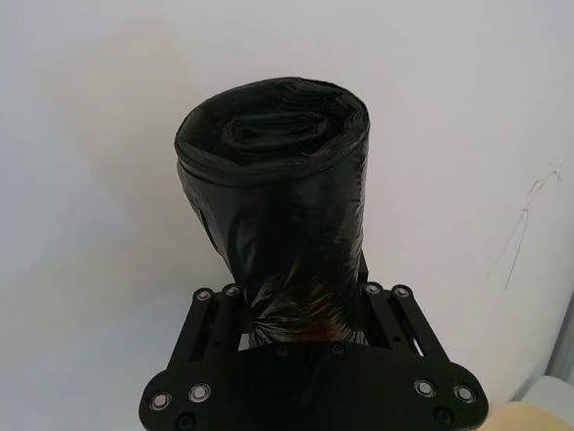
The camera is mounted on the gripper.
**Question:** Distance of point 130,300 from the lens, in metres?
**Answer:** Depth: 0.166 m.

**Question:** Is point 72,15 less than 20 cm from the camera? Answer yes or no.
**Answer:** yes

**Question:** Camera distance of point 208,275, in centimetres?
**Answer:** 18.7 cm or so.

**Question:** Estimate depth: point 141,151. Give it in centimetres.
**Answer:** Depth: 15.0 cm.

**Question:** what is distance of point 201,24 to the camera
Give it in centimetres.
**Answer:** 14.9 cm, roughly.

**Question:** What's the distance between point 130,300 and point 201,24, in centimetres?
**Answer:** I'd say 11.7 cm.

